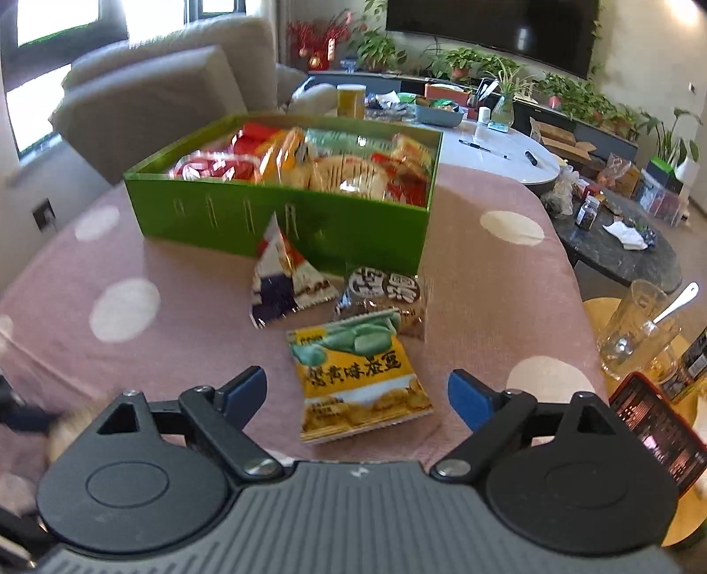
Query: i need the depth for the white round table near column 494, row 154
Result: 0.758 m
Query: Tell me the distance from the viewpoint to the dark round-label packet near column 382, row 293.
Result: 0.198 m
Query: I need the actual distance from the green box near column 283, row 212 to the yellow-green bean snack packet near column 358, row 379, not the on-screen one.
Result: 0.122 m
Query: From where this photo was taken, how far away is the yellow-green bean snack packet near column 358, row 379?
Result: 0.166 m
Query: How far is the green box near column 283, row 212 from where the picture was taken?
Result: 0.215 m
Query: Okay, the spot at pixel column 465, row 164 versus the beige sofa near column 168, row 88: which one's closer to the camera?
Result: The beige sofa near column 168, row 88
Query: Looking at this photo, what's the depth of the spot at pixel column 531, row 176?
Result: 0.681 m
